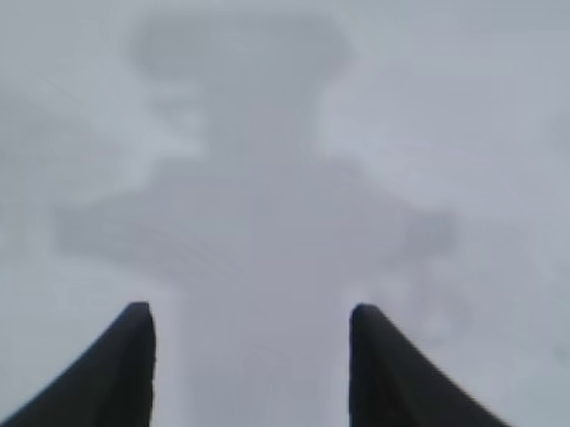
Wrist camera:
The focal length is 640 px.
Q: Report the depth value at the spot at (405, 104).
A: 277 mm.
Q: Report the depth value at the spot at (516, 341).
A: 292 mm.
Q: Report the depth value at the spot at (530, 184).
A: 283 mm.
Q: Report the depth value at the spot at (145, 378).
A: 110 mm.
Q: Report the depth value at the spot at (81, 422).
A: 81 mm.
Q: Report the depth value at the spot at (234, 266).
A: 283 mm.
